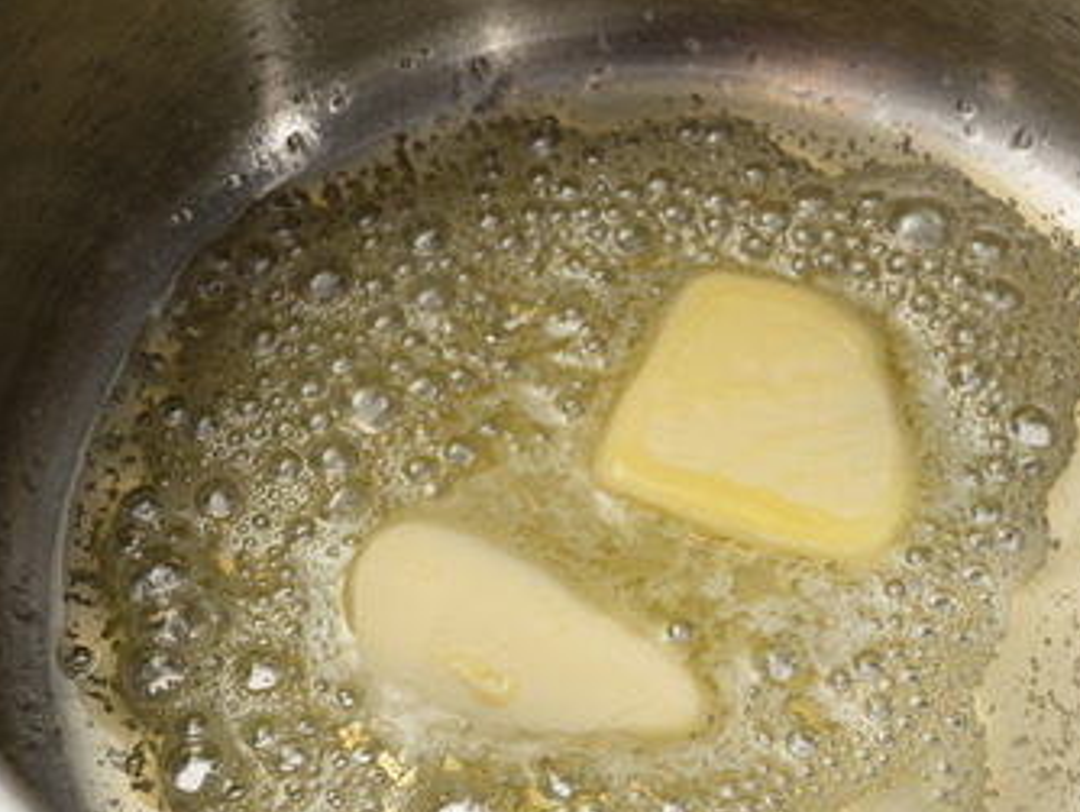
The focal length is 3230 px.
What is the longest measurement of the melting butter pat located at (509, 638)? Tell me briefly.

Probably 3.1 centimetres.

